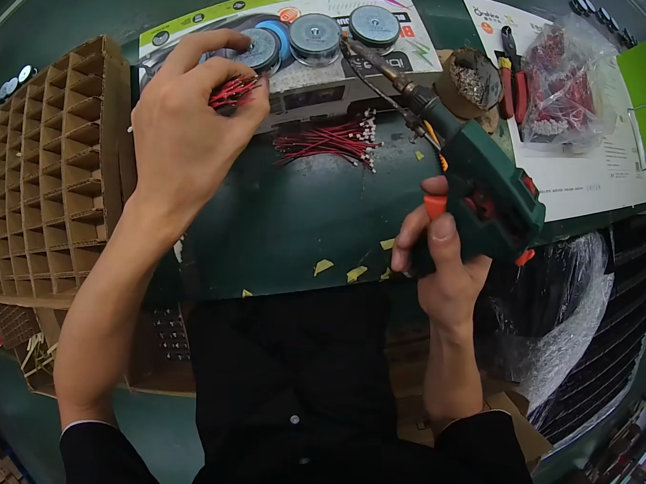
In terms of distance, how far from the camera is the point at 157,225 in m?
0.175

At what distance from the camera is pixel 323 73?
217 mm

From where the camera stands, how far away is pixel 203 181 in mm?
177

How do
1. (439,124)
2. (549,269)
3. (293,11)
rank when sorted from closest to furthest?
(439,124) < (293,11) < (549,269)

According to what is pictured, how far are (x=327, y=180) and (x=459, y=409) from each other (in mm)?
350

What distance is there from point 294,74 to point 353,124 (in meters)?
0.108

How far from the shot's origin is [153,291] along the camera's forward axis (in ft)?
3.351

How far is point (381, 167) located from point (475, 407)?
350 millimetres

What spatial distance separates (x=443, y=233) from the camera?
0.607 ft

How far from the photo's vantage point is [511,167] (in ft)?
0.484

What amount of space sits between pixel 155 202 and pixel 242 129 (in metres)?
0.079

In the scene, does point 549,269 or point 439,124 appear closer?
point 439,124

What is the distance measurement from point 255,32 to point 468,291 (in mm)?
274

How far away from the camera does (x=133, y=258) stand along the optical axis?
6.94 inches

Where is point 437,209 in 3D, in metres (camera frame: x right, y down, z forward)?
(0.090, -0.024, 0.214)

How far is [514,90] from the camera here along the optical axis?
0.322 meters

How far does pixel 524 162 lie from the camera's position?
333 mm

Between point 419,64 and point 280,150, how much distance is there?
0.182 metres

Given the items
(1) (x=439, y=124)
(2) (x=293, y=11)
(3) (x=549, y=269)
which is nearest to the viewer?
(1) (x=439, y=124)

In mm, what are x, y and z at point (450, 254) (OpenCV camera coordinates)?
(92, 10, 195)

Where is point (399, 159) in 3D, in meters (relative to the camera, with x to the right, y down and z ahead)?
(0.095, -0.098, 0.333)
